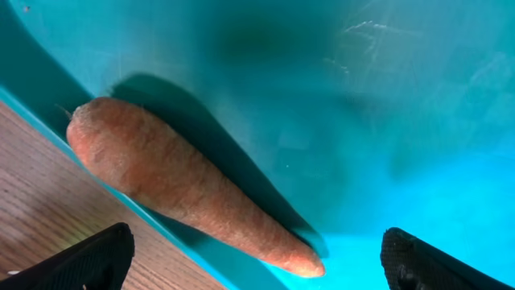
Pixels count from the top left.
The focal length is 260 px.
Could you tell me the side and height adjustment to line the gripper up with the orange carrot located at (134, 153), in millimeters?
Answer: left: 39 millimetres; up: 33 millimetres
